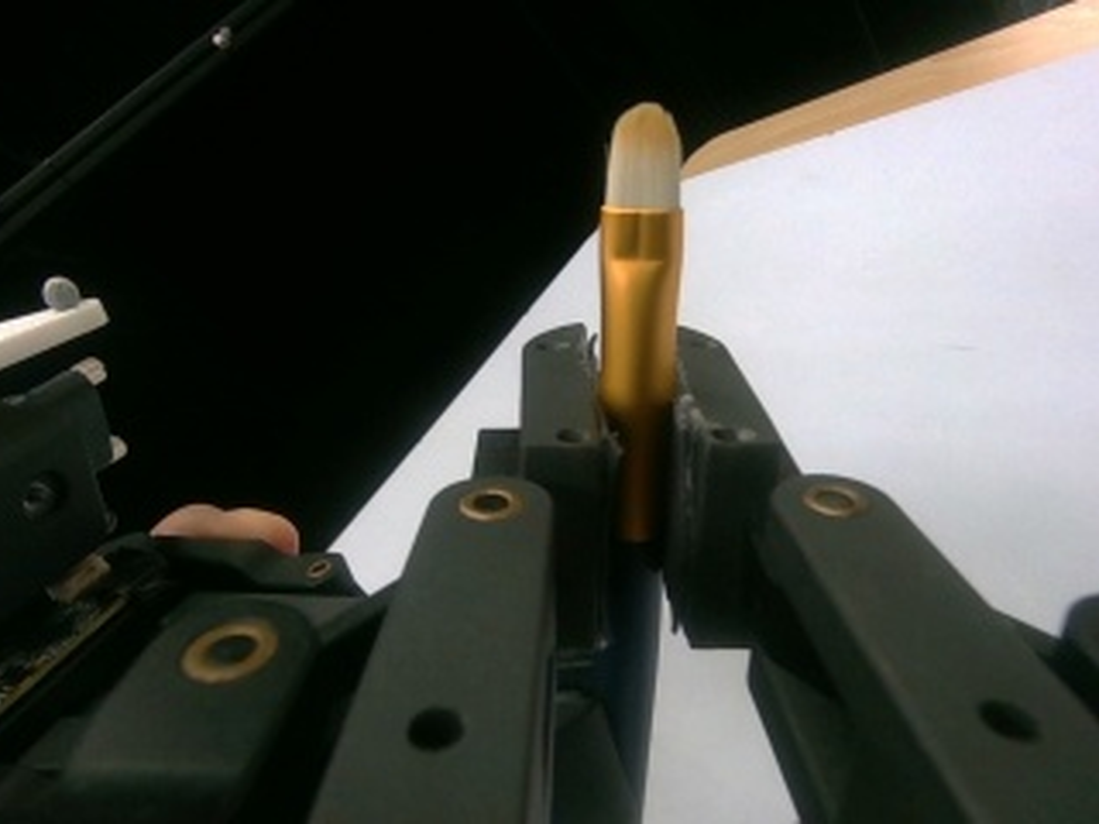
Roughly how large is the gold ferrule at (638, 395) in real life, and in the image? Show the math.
Physical span: about 4.3 cm
Edge pixels: (635, 540), (642, 211)
Span in pixels = sqrt((642 - 635)^2 + (540 - 211)^2) = 329 px
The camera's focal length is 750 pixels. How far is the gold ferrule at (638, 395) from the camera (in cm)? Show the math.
Distance = focal length * physical span / span in pixels = 750 * 4.3 / 329 = 9.8 cm
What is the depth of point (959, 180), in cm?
31.4
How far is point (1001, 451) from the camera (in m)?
0.209
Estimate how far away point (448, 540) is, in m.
0.070
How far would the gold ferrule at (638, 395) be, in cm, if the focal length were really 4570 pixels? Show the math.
Distance = focal length * physical span / span in pixels = 4570 * 4.3 / 329 = 59.7 cm
